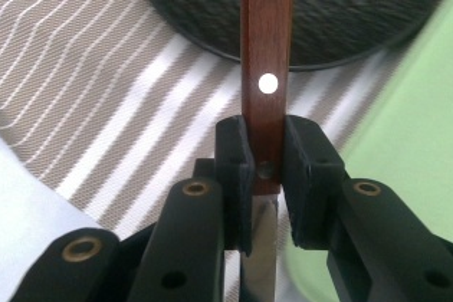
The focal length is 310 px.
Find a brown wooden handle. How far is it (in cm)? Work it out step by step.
Position in the image: (271, 25)
Edges: (242, 97), (285, 97)
Size in the image = 285 - 242 = 43 px
Physical size: about 1.3 cm
Depth = focal length * physical size / size in the image = 310 * 1.3 / 43 = 9.4 cm
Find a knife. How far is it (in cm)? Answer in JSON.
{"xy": [269, 110], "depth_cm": 9.6}
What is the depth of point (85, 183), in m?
0.19
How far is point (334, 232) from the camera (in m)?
0.08
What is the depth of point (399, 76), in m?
0.18
